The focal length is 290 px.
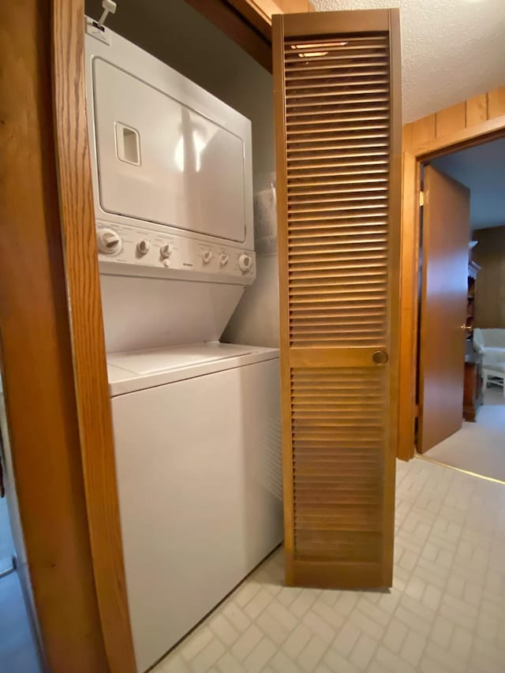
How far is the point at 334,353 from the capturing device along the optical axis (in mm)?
1070

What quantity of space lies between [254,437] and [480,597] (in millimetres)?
1066

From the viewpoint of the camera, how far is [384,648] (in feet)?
3.19

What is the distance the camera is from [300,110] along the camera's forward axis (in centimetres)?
100

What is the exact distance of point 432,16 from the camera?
1.21 meters

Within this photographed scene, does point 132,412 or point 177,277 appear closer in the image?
point 132,412

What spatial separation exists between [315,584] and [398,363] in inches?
38.9

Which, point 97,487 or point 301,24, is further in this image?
point 301,24

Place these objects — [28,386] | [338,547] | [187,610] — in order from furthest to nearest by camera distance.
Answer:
[338,547] → [187,610] → [28,386]

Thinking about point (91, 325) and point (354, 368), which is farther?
point (354, 368)

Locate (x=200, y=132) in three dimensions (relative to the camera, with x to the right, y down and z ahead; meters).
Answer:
(-0.20, -0.77, 1.10)

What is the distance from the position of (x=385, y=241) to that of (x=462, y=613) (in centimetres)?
140

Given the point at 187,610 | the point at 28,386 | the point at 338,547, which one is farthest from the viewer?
the point at 338,547

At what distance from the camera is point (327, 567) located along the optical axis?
119 cm

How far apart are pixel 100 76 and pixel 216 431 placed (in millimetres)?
1145

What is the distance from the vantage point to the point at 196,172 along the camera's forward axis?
3.57 feet

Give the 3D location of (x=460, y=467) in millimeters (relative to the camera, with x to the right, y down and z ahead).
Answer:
(1479, 932, 2064)

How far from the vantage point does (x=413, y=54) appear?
1.40 meters

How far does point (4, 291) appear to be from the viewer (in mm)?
631

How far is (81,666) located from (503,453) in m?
2.80

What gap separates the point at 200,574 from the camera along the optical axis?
3.42 feet

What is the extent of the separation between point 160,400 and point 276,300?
79 cm

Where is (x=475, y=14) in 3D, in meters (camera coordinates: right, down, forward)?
(0.93, -1.34, 1.21)
